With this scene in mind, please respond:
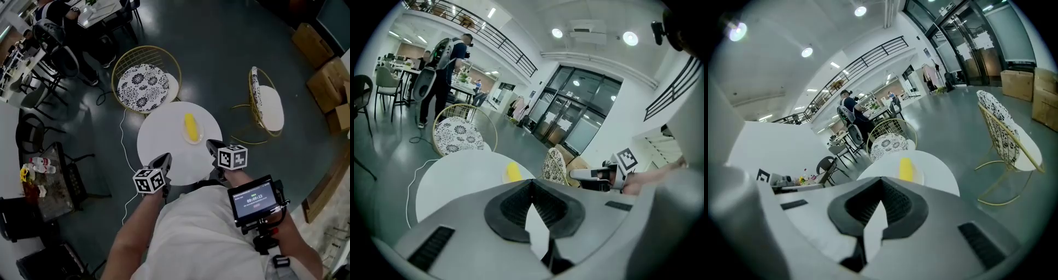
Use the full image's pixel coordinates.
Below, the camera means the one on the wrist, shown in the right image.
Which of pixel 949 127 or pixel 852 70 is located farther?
pixel 852 70

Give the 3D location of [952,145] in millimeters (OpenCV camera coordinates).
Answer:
(1017, 106, 1004)

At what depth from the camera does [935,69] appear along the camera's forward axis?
2.43m

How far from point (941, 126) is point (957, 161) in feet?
3.06

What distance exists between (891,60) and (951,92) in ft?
10.54

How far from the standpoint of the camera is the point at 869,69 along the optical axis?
3.46 m

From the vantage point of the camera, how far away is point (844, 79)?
3.78 metres

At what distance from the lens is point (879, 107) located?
7.855 feet

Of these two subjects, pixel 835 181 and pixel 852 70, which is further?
pixel 852 70

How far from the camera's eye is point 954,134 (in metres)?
1.12

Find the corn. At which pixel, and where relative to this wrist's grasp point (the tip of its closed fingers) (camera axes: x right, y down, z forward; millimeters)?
(906, 169), offset (95, 64, 187)

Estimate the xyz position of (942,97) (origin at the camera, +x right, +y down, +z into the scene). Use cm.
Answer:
(224.1, -153.9, 253.6)

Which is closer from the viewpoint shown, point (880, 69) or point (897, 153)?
point (897, 153)

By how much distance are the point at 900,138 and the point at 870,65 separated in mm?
4515

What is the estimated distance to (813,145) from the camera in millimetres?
2737

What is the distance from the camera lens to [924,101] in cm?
316.3

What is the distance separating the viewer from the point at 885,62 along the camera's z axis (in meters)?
3.35

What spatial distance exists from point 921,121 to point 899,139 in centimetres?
162.7
